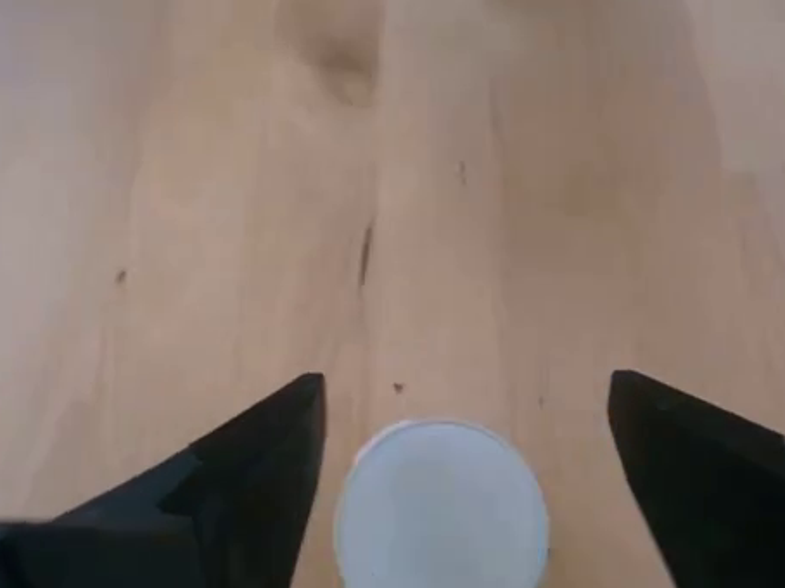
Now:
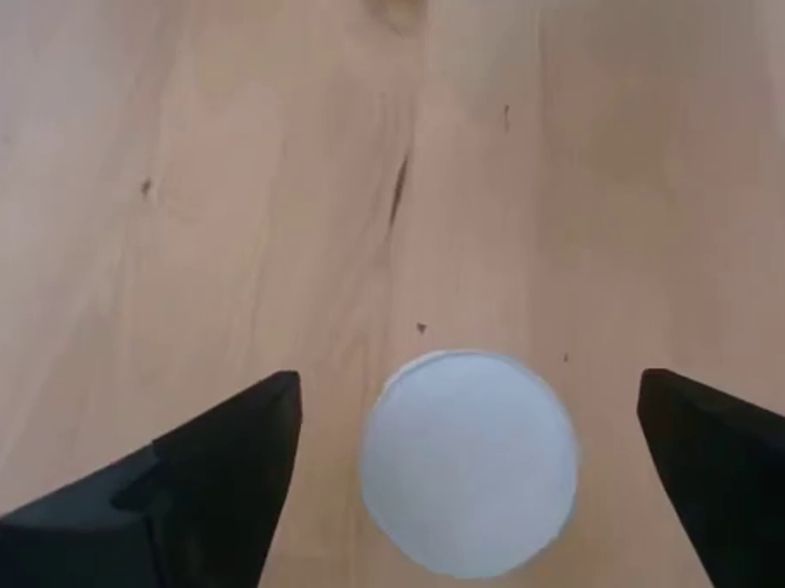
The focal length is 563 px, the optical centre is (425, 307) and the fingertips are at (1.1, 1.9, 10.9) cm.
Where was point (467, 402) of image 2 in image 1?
[439, 466]
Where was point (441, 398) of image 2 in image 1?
[415, 460]
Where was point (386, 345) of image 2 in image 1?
[364, 409]
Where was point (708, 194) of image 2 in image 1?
[664, 230]
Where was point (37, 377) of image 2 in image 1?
[24, 474]
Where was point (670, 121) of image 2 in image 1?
[621, 164]
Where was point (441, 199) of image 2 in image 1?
[408, 258]
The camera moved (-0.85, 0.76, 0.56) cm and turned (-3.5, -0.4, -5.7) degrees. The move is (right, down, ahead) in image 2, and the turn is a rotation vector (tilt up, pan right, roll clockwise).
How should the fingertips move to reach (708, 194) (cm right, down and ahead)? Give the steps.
Match in image 1: (664, 230)
Lens distortion: small
Without the rotation = (664, 230) rotated by (3.5, 0.4, 5.7) degrees = (679, 219)
Disparity in x = 679 - 708 = -29 px
Pixels from centre = 679 - 425 = 254 px
Depth = (focal length * move right - pixels from centre * move ahead) / disparity = (563 * (-0.85) - 254 * 0.56) / (-29) = (-478.55 - 142.24) / (-29) = -620.79 / (-29) = 21.4 cm
Right of the camera = (x - centre x) * depth / focal length = (708 - 425) * 21.4 / 563 = 10.8 cm
Down from the camera = (y - centre y) * depth / focal length = (194 - 307) * 21.4 / 563 = -4.3 cm
Offset = (right, down, depth) - fingertips = (10.8, -4.3, 21.4) - (1.1, 1.9, 10.9) = (9.7, -6.2, 10.5) cm
If I closed now, would that point be between the fingertips? no
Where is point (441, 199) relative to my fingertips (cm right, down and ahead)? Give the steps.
Match in image 1: (408, 258)
Lens distortion: small
Without the rotation = (408, 258) rotated by (3.5, 0.4, 5.7) degrees = (419, 222)
Disparity in y = 222 - 199 = 23 px
Pixels from centre = 222 - 307 = -85 px
Depth = (focal length * move down - pixels from centre * move ahead) / disparity = (563 * 0.76 - (-85) * 0.56) / 23 = (427.88 - (-47.6)) / 23 = 475.48 / 23 = 20.7 cm
Right of the camera = (x - centre x) * depth / focal length = (441 - 425) * 20.7 / 563 = 0.6 cm
Down from the camera = (y - centre y) * depth / focal length = (199 - 307) * 20.7 / 563 = -4.0 cm
Offset = (right, down, depth) - fingertips = (0.6, -4.0, 20.7) - (1.1, 1.9, 10.9) = (-0.5, -5.9, 9.8) cm
If I closed now, would that point be between the fingertips? no
